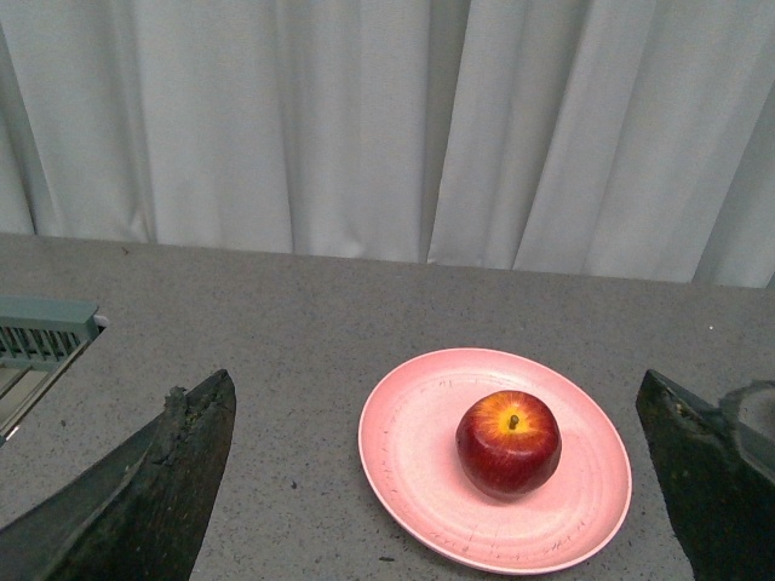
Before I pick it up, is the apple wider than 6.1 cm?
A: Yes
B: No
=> A
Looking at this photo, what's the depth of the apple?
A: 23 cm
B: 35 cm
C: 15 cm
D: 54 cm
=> B
